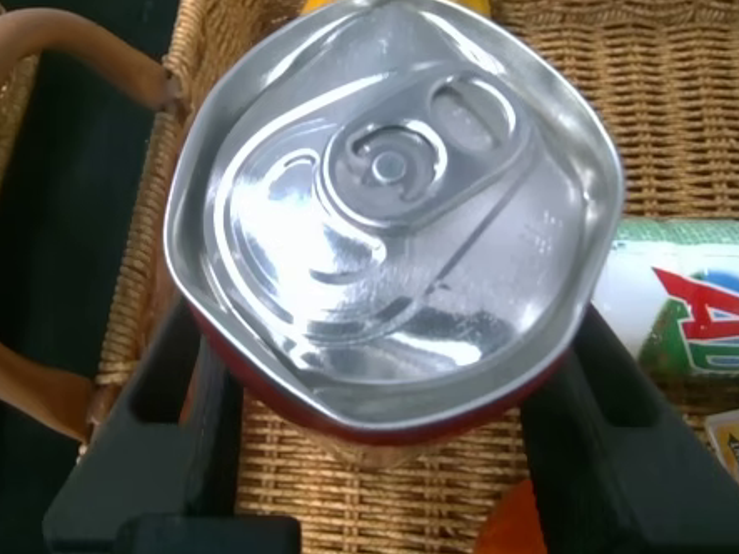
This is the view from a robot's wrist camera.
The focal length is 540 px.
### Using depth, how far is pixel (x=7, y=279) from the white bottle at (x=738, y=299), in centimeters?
Going straight from pixel (x=7, y=279) to the white bottle at (x=738, y=299) covers 28.1 cm.

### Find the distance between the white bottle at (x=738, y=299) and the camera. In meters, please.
In camera coordinates, the white bottle at (x=738, y=299) has a depth of 0.163 m.

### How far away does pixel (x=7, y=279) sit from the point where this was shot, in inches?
The range from the camera to pixel (x=7, y=279) is 9.3 in.

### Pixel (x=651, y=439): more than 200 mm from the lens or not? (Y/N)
N

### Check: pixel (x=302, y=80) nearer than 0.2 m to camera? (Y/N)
Y

